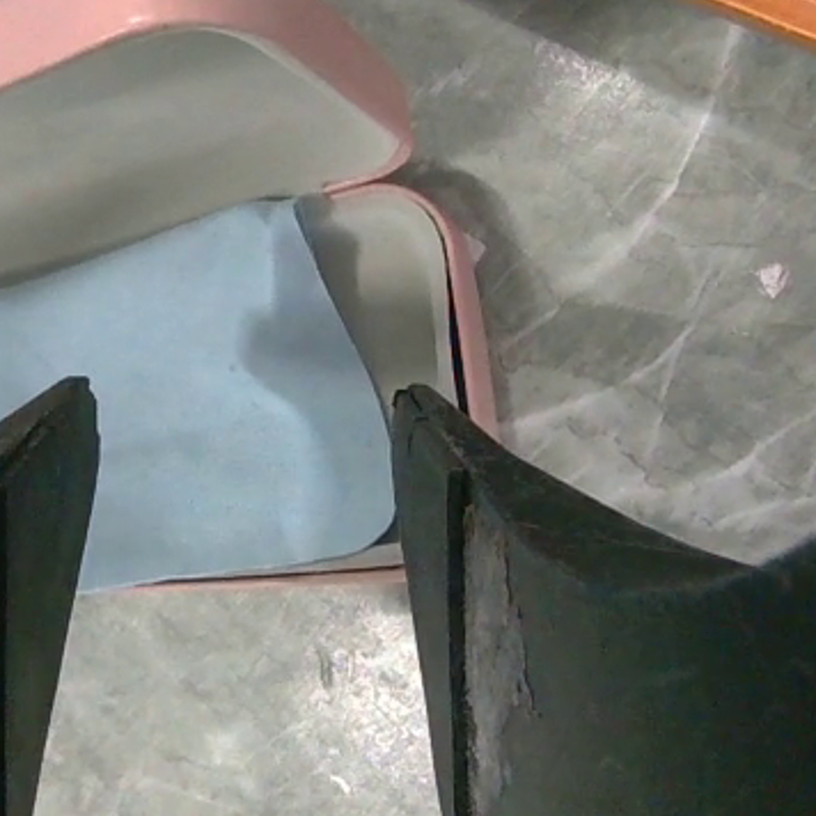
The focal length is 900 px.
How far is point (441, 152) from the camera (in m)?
0.173
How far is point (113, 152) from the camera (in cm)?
14.6
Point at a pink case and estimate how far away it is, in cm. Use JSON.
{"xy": [69, 97], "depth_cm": 12.3}
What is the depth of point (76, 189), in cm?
16.0
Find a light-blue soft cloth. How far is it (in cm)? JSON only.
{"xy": [244, 429], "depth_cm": 18.4}
